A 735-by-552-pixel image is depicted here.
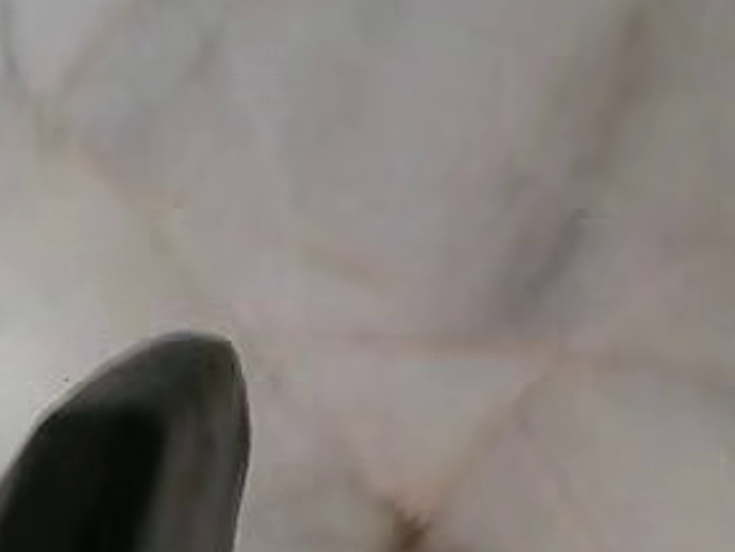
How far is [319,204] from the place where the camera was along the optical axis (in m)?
0.686

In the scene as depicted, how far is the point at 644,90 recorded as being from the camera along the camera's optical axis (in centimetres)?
67.1

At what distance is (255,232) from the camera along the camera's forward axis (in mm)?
689

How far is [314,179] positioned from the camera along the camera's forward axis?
0.690 m

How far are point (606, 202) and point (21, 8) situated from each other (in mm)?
432

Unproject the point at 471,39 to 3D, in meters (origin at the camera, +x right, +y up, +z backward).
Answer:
(0.070, 0.158, -0.692)

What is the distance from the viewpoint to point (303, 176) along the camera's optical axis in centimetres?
69.1

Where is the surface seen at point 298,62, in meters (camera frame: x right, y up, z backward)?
(-0.046, 0.145, -0.707)

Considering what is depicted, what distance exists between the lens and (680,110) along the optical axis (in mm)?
666

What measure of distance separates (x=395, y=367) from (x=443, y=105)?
0.177 metres

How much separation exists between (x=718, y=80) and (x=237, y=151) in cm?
32.0

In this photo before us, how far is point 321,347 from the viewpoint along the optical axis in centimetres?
66.8

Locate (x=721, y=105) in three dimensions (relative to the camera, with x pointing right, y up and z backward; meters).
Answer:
(0.229, 0.110, -0.664)

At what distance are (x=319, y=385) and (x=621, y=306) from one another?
7.86 inches

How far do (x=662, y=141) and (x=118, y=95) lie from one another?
1.212 feet

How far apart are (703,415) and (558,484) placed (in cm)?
9.9

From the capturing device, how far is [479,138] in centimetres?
67.9

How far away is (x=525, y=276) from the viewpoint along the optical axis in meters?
0.659
